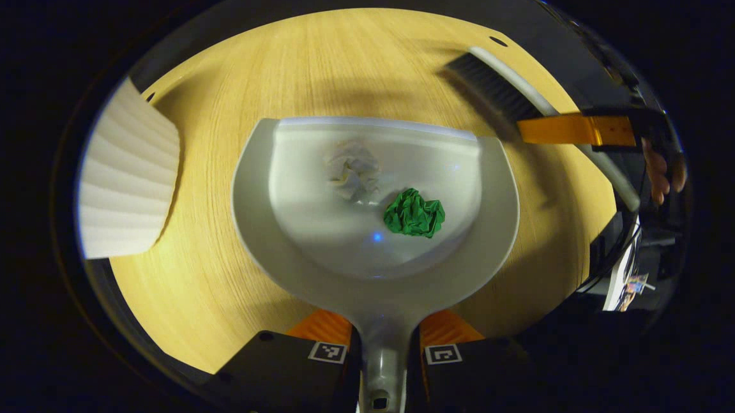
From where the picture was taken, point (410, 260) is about 14.0 centimeters away.
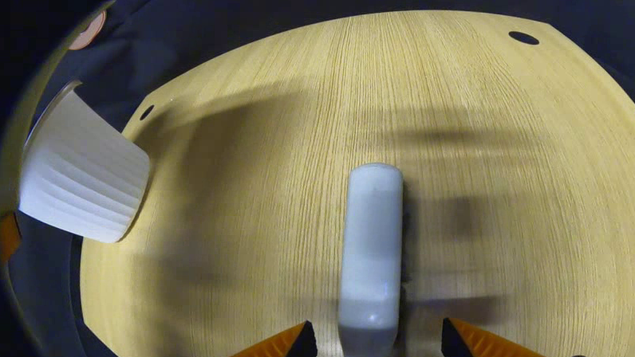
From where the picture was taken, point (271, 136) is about 27.6 centimeters away.
